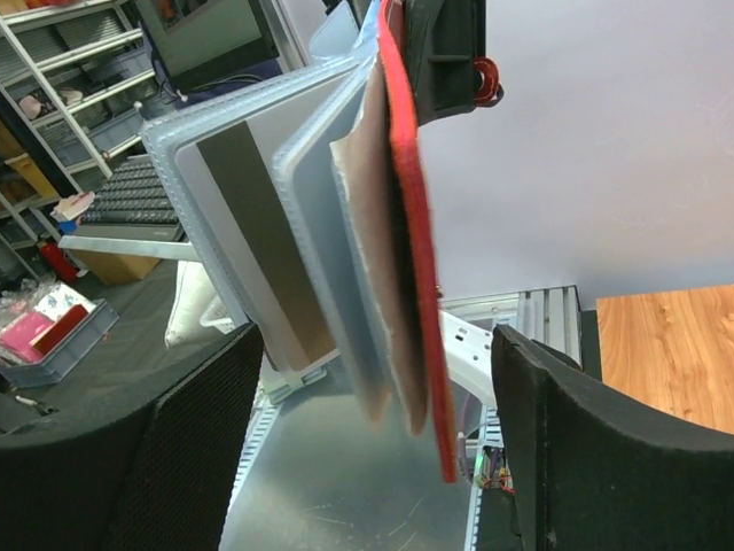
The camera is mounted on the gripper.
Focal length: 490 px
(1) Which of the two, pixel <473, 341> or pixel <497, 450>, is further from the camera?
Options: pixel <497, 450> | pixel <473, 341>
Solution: pixel <497, 450>
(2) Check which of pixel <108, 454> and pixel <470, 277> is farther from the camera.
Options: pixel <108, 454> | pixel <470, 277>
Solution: pixel <470, 277>
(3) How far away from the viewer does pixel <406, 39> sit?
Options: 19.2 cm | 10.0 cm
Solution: 19.2 cm
